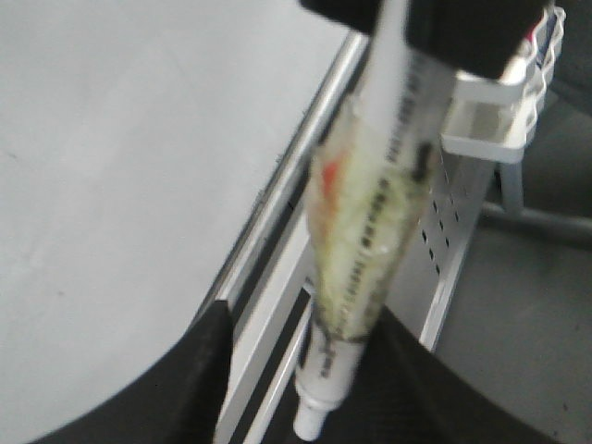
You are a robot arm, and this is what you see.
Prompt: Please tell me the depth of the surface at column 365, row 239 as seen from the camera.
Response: ~0.087 metres

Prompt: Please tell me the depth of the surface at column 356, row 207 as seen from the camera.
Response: ~0.085 metres

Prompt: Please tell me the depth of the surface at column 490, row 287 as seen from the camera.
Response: ~0.894 metres

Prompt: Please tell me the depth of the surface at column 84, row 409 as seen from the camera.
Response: ~0.180 metres

